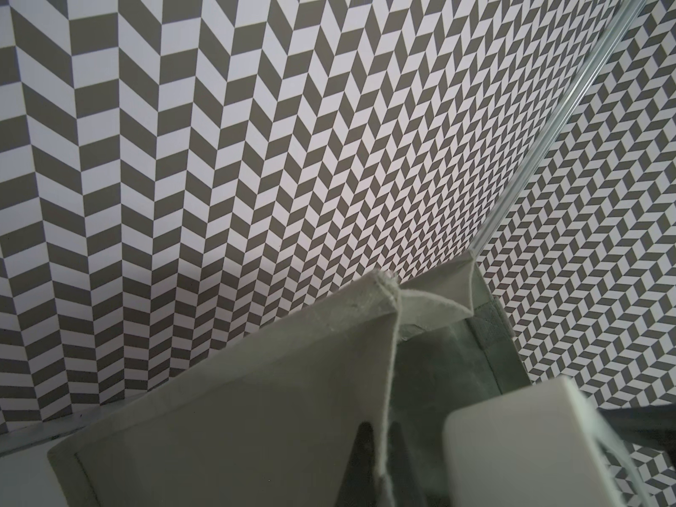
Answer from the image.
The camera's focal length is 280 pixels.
<question>Is the surface at (506, 219) more remote from the camera than the surface at (115, 35)?</question>
<answer>yes</answer>
<question>I need to know if the surface at (667, 42) is closer than 91 cm to the camera.</question>
<answer>yes</answer>
<question>Could you tell me how far apart the surface at (57, 395) and the surface at (506, 219) really are in centimetres?</question>
<answer>88.9</answer>
<question>what depth is the surface at (57, 395) at
(in centimetres)</question>
<answer>34.6</answer>
<question>What is the distance between the camera and the surface at (134, 333) in centimetres?</question>
<answer>36.0</answer>
